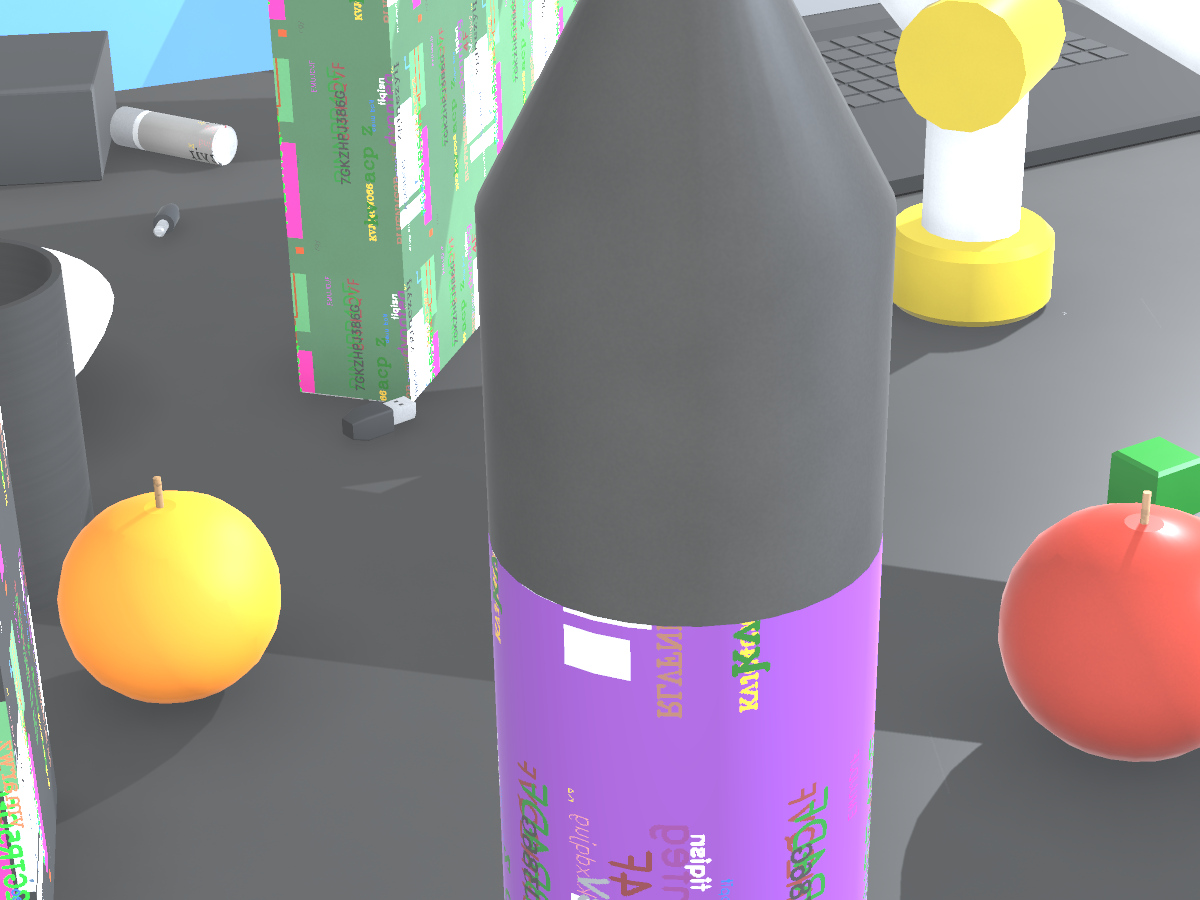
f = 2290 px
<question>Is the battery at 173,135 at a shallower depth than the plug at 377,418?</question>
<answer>No.</answer>
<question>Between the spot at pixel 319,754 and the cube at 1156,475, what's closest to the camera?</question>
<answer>The spot at pixel 319,754.</answer>
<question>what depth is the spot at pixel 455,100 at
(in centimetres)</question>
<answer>94.1 centimetres.</answer>
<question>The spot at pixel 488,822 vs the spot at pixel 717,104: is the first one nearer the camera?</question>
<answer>No.</answer>
